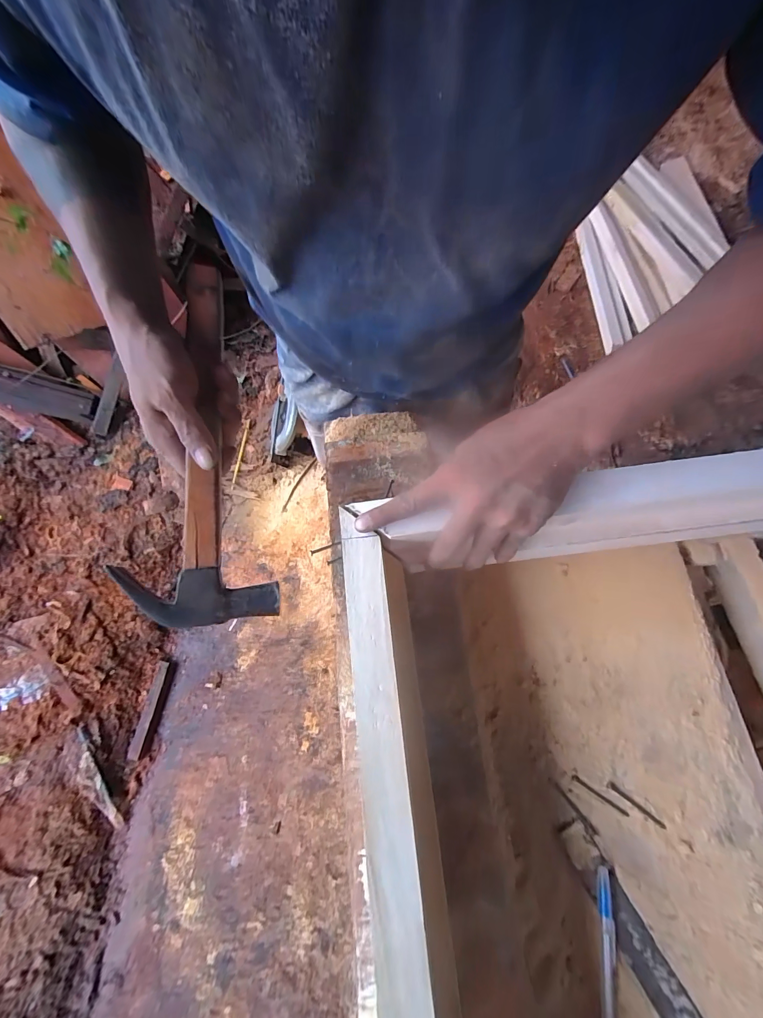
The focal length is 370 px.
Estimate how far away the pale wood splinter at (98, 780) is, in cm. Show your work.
Opposite edges: (78, 727), (121, 830)
Actual size parallel to the image plane ~ 30.4 cm
Size in the image = sqrt((121 - 78)**2 + (830 - 727)**2) = 112 px
Depth = focal length * actual size / size in the image = 370 * 30.4 / 112 = 100.4 cm
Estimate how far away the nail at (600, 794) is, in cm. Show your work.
Opposite edges: (571, 776), (629, 817)
Actual size parallel to the image plane ~ 6.2 cm
Size in the image = sqrt((629 - 571)**2 + (817 - 776)**2) = 71 px
Depth = focal length * actual size / size in the image = 370 * 6.2 / 71 = 32.3 cm
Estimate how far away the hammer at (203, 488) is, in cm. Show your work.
Opposite edges: (192, 262), (258, 617)
Actual size parallel to the image plane ~ 30.1 cm
Size in the image = sqrt((258 - 192)**2 + (617 - 262)**2) = 361 px
Depth = focal length * actual size / size in the image = 370 * 30.1 / 361 = 30.9 cm
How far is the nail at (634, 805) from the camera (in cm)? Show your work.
Opposite edges: (607, 782), (667, 829)
Actual size parallel to the image plane ~ 6.5 cm
Size in the image = sqrt((667 - 607)**2 + (829 - 782)**2) = 76 px
Depth = focal length * actual size / size in the image = 370 * 6.5 / 76 = 31.6 cm
